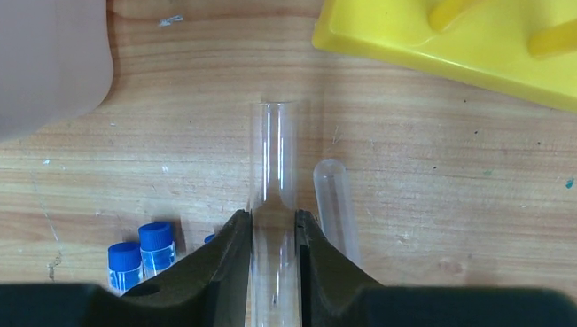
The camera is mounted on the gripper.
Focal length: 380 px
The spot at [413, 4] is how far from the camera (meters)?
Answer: 0.120m.
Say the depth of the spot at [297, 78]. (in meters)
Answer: 0.143m.
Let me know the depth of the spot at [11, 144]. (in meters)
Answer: 0.161m.
